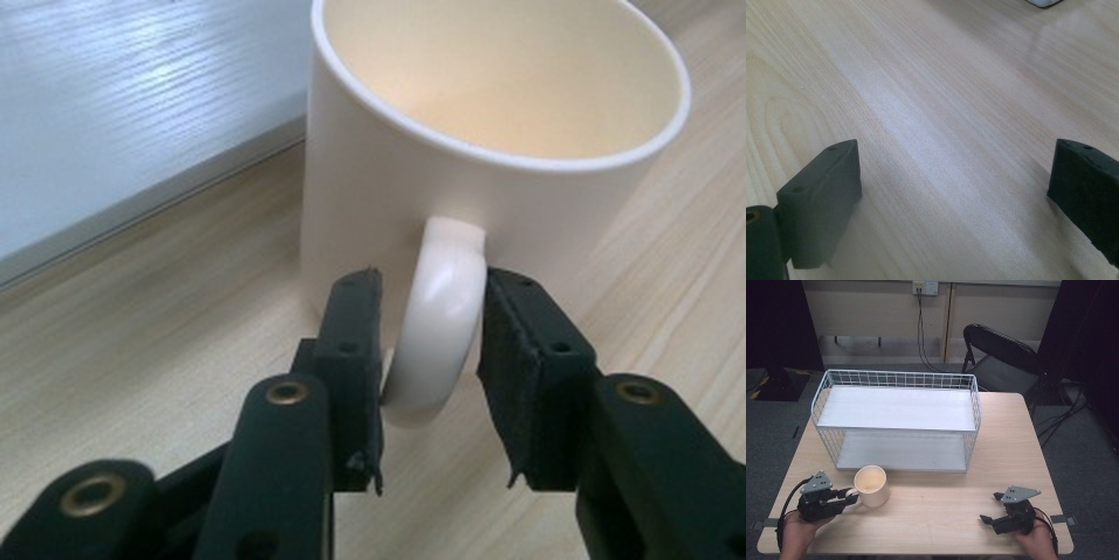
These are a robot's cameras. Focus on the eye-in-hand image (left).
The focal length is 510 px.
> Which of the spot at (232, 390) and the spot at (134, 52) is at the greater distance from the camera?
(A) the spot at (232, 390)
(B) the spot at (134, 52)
B
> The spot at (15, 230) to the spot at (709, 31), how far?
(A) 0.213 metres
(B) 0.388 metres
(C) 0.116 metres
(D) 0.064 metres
B
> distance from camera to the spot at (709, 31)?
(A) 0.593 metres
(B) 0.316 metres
B
